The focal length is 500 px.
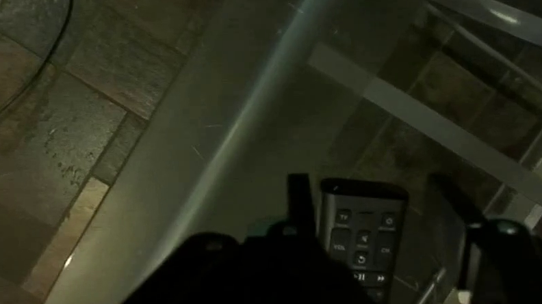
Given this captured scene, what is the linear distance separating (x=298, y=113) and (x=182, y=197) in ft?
0.294

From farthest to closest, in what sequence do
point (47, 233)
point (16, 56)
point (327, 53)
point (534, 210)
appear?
1. point (47, 233)
2. point (16, 56)
3. point (534, 210)
4. point (327, 53)

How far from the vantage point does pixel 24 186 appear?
3.491ft

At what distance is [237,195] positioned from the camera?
0.318 meters

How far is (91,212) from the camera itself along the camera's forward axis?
1.089 meters

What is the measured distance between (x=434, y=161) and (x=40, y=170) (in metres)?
0.943

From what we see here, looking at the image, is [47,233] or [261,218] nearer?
[261,218]

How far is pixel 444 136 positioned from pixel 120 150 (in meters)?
0.858

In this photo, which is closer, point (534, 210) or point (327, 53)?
point (327, 53)

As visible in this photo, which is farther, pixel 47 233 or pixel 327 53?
pixel 47 233

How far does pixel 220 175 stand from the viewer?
0.314 meters

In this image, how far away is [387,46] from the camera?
0.993 feet

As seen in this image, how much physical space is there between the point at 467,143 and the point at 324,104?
0.314 feet

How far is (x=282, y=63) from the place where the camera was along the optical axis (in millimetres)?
303

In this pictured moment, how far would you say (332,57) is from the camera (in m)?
0.303

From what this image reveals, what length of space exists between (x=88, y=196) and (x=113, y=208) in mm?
832

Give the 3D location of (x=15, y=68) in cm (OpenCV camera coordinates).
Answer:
(-50.9, -16.7, 100.9)

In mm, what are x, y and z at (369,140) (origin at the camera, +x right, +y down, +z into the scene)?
(62, -7, 316)

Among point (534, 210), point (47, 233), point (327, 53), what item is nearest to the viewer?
point (327, 53)

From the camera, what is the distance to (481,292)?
12.2cm

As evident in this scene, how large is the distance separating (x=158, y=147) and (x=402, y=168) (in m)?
0.154

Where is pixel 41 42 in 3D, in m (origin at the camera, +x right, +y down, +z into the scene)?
(-0.454, -0.217, 1.001)

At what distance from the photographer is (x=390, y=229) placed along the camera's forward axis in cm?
28.4
